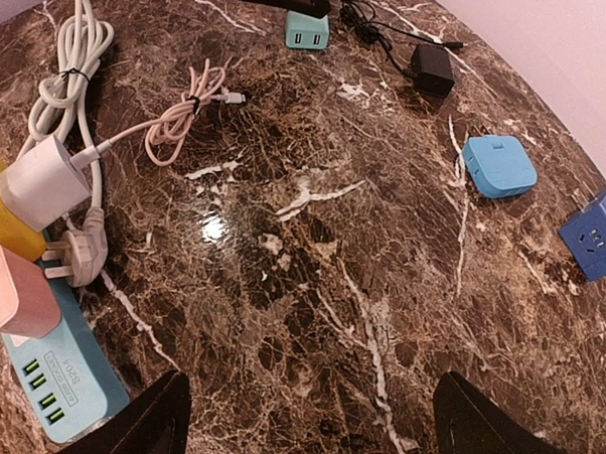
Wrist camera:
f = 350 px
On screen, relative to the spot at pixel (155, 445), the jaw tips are higher.
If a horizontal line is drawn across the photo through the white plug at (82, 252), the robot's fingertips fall below it.
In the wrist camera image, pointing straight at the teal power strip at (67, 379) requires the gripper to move down.
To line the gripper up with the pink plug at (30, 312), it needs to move 5.4 inches left.
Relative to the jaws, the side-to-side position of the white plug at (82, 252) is 5.2 inches left.
